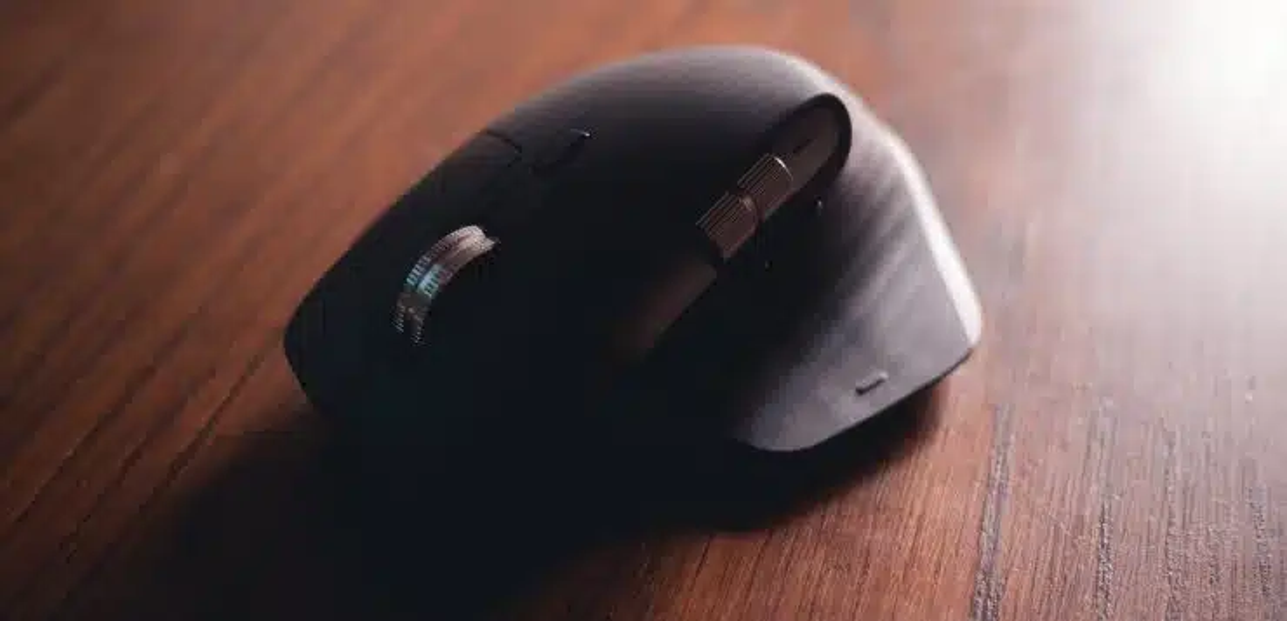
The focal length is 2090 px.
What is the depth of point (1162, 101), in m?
0.420
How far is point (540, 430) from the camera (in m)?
0.334
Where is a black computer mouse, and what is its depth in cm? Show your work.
Location: (651, 261)
Edges: (296, 313), (943, 225)
Size in the image = sqrt((943 - 296)**2 + (313 - 225)**2) = 653 px
Real size ~ 11.0 cm
Depth = focal length * real size / size in the image = 2090 * 11.0 / 653 = 35.2 cm
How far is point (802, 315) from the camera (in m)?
0.365
